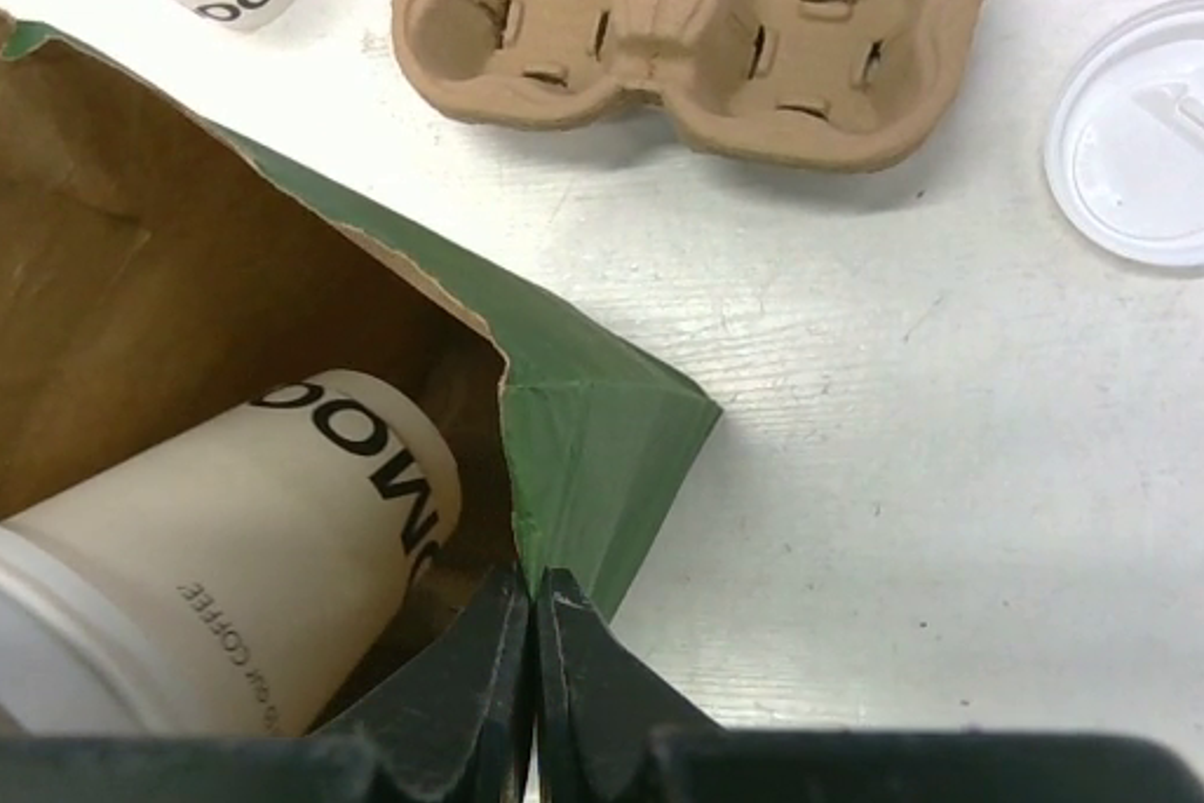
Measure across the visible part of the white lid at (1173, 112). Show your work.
True span: about 9.3 cm
Edges: (1173, 3), (1173, 266)
Span in the image = 266 - 3 = 263 px
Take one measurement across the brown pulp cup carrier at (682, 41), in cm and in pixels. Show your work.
True span: about 21.0 cm
Edges: (395, 41), (970, 41)
Span in the image = 970 - 395 = 575 px
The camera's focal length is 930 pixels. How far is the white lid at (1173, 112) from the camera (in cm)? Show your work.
Distance = focal length * true span / span in the image = 930 * 9.3 / 263 = 32.9 cm
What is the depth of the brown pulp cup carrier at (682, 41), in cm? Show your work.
Distance = focal length * true span / span in the image = 930 * 21.0 / 575 = 34.0 cm
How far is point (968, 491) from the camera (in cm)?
35.5
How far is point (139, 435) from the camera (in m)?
0.23
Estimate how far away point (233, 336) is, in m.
0.24
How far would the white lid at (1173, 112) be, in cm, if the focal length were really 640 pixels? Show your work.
Distance = focal length * true span / span in the image = 640 * 9.3 / 263 = 22.6 cm
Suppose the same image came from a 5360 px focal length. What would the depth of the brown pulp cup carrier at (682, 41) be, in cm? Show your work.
Distance = focal length * true span / span in the image = 5360 * 21.0 / 575 = 195.8 cm
